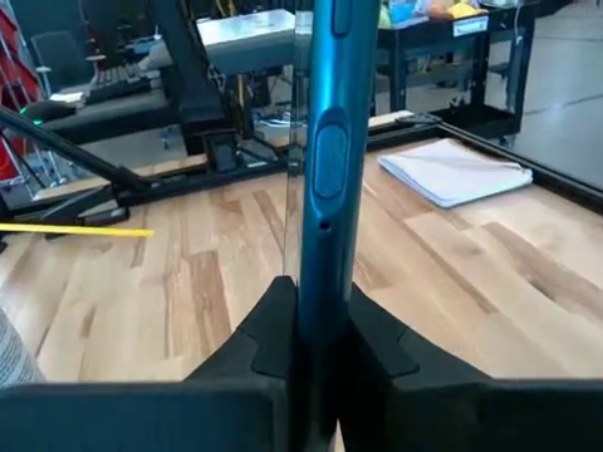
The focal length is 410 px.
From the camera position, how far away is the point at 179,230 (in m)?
0.56

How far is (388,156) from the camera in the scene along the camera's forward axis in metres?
0.67

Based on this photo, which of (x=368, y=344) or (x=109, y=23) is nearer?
(x=368, y=344)

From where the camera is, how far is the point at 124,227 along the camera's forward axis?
0.59 meters

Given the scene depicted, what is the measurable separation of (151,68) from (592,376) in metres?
1.04

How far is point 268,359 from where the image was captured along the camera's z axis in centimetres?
6.2

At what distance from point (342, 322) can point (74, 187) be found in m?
0.79

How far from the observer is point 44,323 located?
40.6cm

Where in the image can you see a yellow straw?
(24,229)

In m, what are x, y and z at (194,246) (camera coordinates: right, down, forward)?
(-0.138, 0.026, 0.513)

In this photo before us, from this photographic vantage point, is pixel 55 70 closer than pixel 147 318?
No

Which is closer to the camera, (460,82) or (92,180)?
(92,180)

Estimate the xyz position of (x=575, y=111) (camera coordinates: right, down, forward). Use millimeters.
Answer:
(2077, -874, 3197)

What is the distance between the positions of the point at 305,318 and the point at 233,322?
12.58 inches

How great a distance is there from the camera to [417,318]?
358mm

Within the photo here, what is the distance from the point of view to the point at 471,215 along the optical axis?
19.82 inches

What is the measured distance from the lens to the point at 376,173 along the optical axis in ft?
2.13

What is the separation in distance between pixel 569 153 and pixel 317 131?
3.01 m
